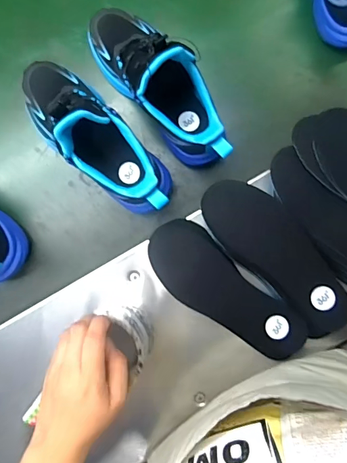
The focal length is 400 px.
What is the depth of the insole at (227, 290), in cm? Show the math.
Endpoints: (155, 230), (291, 356)
Actual size: about 22.8 cm
Apparent size = sqrt((291 - 155)^2 + (356 - 230)^2) = 185 px
Distance = focal length * actual size / apparent size = 400 * 22.8 / 185 = 49.3 cm
